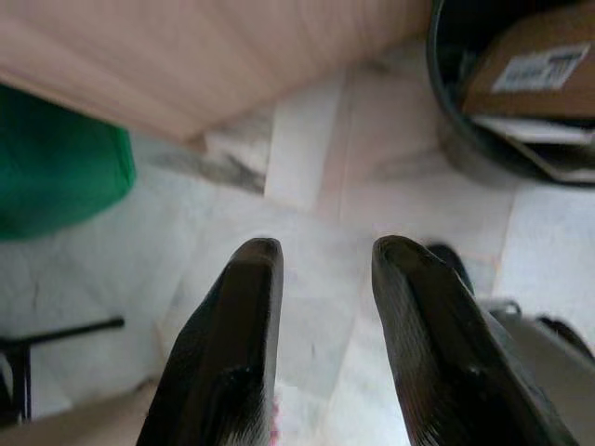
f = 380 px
(1) Could you figure out which of the surface at (112,178) and the surface at (446,222) is farther away?
Solution: the surface at (112,178)
(2) Can you tell how far the surface at (358,299) is from the camera?
Solution: approximately 26.1 inches
(3) camera to the surface at (357,190) longer than camera to the surface at (421,317)? (Y/N)
Solution: Y
(4) How far are the surface at (112,178) and the surface at (358,299) from each other?
Solution: approximately 22.6 inches
